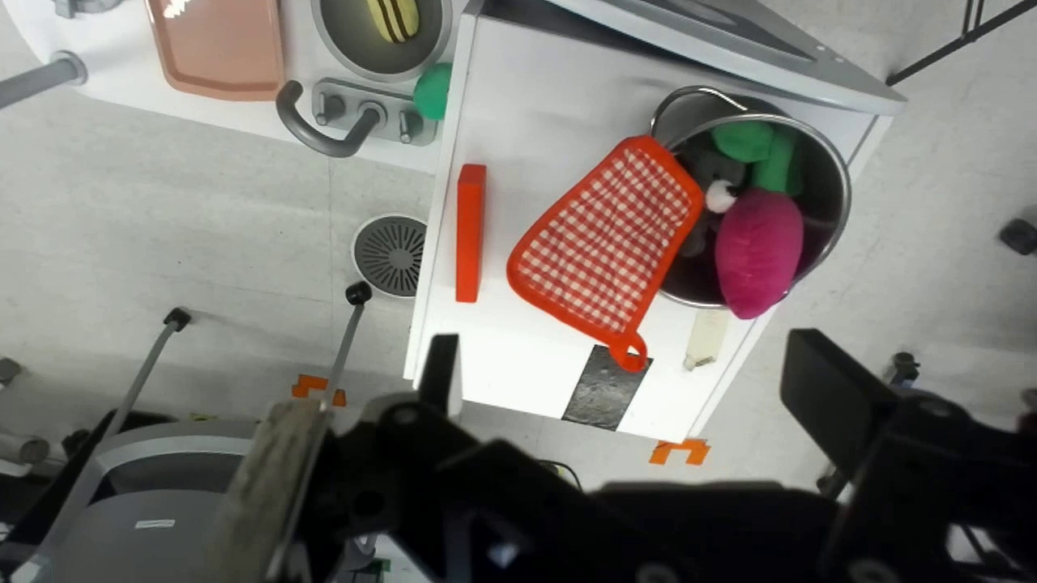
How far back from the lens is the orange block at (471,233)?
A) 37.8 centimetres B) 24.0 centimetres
A) 37.8 centimetres
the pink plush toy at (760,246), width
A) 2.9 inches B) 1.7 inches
B) 1.7 inches
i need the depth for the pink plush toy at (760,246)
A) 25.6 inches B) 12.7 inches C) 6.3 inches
B) 12.7 inches
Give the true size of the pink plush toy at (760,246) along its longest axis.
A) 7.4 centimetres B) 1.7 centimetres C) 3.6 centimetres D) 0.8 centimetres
A) 7.4 centimetres
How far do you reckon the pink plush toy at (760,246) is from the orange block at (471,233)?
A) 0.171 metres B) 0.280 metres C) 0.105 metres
A) 0.171 metres
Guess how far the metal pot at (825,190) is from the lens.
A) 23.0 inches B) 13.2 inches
B) 13.2 inches
